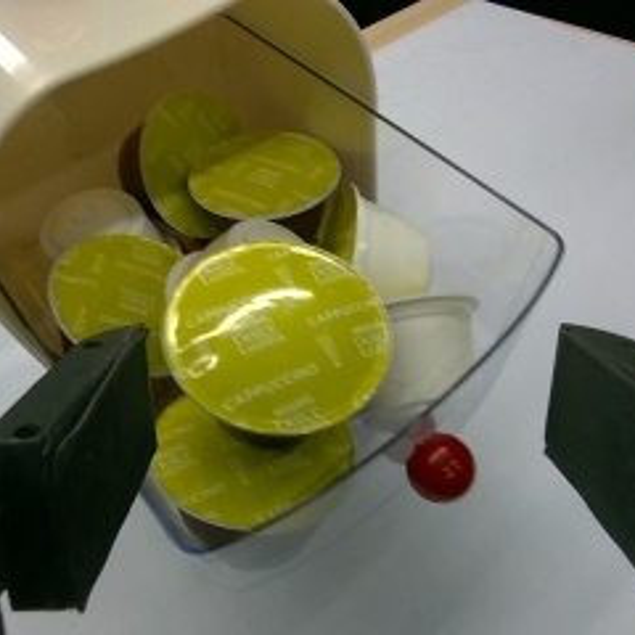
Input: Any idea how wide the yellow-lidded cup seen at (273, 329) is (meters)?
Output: It measures about 0.051 meters.
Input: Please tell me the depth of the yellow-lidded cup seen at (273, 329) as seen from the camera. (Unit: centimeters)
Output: Close to 12.6 centimeters.
